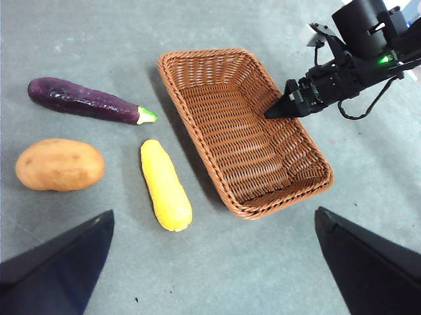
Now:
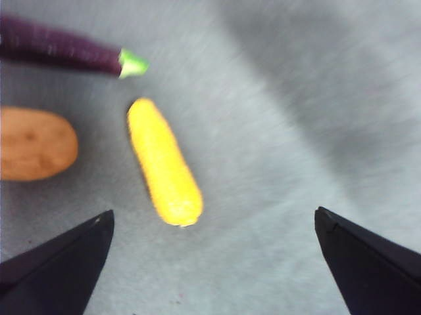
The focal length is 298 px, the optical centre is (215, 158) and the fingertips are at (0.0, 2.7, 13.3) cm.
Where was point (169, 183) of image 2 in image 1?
[168, 197]
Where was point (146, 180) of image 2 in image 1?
[150, 197]
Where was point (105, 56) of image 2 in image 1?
[128, 108]
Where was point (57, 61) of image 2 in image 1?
[94, 111]
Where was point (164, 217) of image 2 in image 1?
[162, 224]
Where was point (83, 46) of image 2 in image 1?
[113, 101]
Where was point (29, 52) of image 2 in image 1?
[75, 104]
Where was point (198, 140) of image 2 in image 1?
[191, 172]
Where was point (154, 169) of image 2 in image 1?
[157, 188]
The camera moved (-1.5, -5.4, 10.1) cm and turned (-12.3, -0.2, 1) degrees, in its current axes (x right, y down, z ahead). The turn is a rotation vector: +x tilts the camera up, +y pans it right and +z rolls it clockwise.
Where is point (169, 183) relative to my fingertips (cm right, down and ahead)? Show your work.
Same point in image 1: (168, 197)
Lens distortion: small
Corrected for the turn = (168, 197) rotated by (12.3, 0.2, -1) degrees = (169, 134)
Shift in y = 134 - 183 = -49 px
Pixels from centre = 134 - 158 = -24 px
Depth = (focal length × move down - pixels from centre × move ahead) / shift = (298 × (-5.4) - (-24) × 10.1) / (-49) = (-1609.2 - (-242.4)) / (-49) = -1366.8 / (-49) = 27.9 cm
Right of the camera = (x - centre x) × depth / focal length = (169 - 215) × 27.9 / 298 = -4.3 cm
Down from the camera = (y - centre y) × depth / focal length = (183 - 158) × 27.9 / 298 = 2.3 cm
Offset = (right, down, depth) - fingertips = (-4.3, 2.3, 27.9) - (0.0, 2.7, 13.3) = (-4.3, -0.4, 14.6) cm
Between the fingers? no
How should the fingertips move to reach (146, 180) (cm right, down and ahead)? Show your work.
Same point in image 1: (150, 197)
Lens distortion: small
Corrected for the turn = (150, 197) rotated by (12.3, 0.2, -1) degrees = (152, 134)
Shift in y = 134 - 180 = -46 px
Pixels from centre = 134 - 158 = -24 px
Depth = (focal length × move down - pixels from centre × move ahead) / shift = (298 × (-5.4) - (-24) × 10.1) / (-46) = (-1609.2 - (-242.4)) / (-46) = -1366.8 / (-46) = 29.7 cm
Right of the camera = (x - centre x) × depth / focal length = (146 - 215) × 29.7 / 298 = -6.9 cm
Down from the camera = (y - centre y) × depth / focal length = (180 - 158) × 29.7 / 298 = 2.2 cm
Offset = (right, down, depth) - fingertips = (-6.9, 2.2, 29.7) - (0.0, 2.7, 13.3) = (-6.9, -0.5, 16.4) cm
Between the fingers? no
